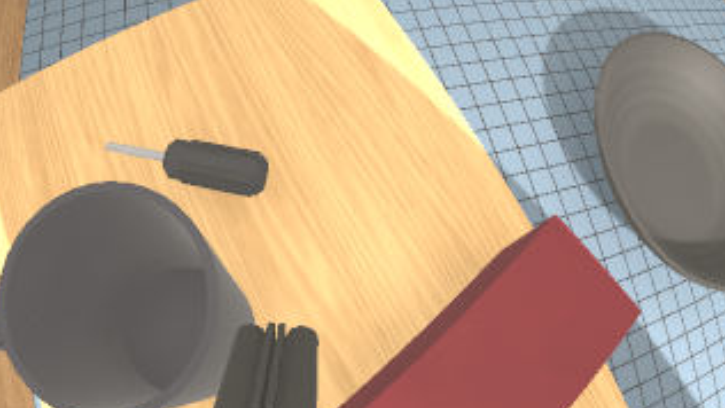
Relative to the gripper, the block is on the right.
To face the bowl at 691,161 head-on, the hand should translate 25.3 centimetres to the right and 2.1 centimetres up.
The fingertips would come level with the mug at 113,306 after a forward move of 8.5 centimetres.
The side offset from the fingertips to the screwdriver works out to 4.4 centimetres to the left.
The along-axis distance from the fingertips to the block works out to 3.6 centimetres.
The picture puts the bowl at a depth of 26.8 centimetres.
